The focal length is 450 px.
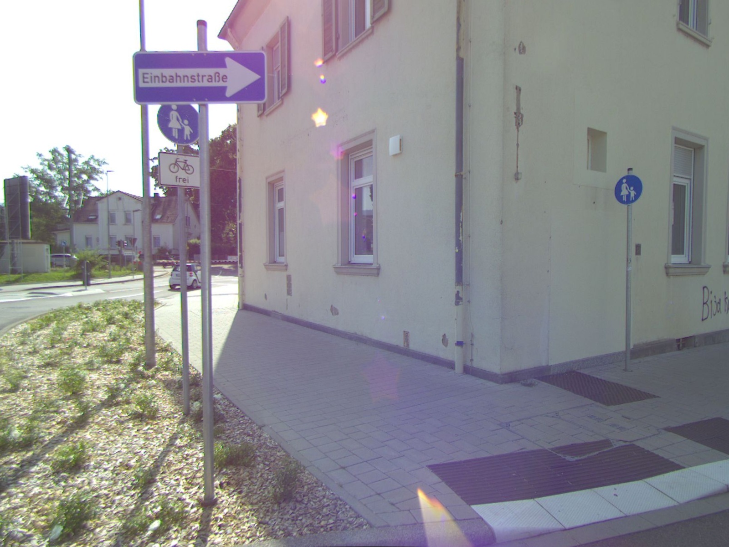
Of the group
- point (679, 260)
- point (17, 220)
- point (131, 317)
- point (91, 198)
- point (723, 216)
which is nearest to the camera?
point (679, 260)

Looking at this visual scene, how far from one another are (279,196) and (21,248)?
31.8m

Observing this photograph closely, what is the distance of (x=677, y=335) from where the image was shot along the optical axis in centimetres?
856

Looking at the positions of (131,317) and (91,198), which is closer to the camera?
(131,317)

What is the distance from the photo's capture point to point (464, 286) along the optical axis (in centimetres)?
606

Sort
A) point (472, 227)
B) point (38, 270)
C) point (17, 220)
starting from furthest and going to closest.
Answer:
point (38, 270), point (17, 220), point (472, 227)

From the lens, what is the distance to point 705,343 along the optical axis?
834 centimetres

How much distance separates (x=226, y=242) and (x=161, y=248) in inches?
642

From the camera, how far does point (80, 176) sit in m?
72.3

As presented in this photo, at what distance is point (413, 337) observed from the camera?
6.97 metres

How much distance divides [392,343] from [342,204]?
3.03 m

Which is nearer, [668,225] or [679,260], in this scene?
[679,260]

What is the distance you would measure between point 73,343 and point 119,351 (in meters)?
1.34

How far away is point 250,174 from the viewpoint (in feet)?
44.1

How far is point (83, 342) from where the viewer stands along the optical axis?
808 cm

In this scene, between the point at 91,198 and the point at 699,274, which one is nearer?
the point at 699,274

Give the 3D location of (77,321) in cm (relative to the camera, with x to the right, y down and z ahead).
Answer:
(-695, 112, 1100)

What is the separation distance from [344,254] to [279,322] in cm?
288

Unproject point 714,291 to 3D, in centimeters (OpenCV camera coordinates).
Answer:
(715, 35, 901)

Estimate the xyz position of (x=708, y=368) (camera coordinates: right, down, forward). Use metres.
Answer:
(4.97, 1.32, 6.38)

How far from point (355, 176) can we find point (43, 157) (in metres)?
81.4

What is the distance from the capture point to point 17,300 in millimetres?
18321

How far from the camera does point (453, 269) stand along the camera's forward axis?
6.08 meters
